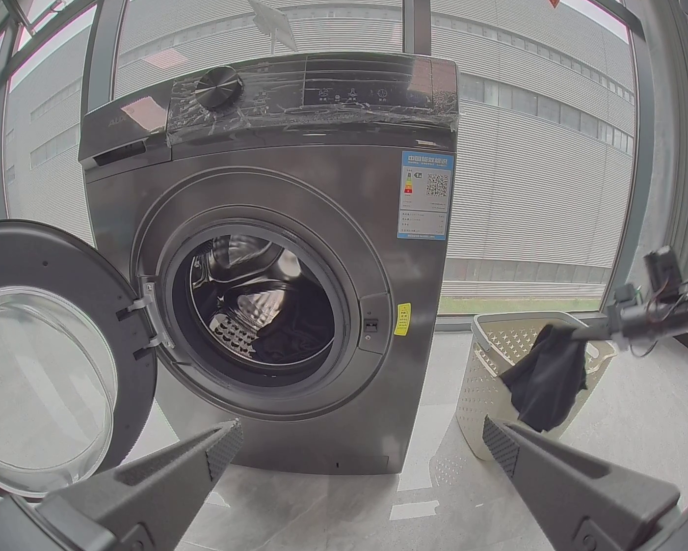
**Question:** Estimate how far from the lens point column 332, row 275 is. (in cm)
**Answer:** 35.5 centimeters

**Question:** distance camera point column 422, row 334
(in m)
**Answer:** 0.374 meters

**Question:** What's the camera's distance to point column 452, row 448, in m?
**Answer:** 0.593 meters

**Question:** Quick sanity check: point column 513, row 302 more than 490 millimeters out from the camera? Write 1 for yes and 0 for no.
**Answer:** 1

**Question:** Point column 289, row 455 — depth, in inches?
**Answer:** 20.0 inches

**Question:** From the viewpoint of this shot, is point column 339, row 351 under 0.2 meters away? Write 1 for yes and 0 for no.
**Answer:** 0

